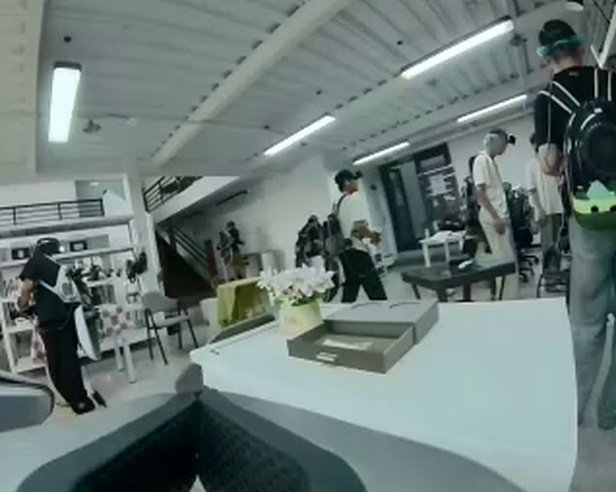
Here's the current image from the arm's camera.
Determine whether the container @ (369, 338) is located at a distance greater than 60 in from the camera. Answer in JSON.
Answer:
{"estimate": false}
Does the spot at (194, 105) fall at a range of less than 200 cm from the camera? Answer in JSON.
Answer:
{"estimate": false}
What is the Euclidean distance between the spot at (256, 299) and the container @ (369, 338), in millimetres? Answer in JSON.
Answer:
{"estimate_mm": 2962}
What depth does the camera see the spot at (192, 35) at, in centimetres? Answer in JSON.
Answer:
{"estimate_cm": 202.1}
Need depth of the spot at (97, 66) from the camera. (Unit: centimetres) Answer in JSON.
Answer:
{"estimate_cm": 183.9}
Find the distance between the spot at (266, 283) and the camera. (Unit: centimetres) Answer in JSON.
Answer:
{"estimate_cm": 86.7}
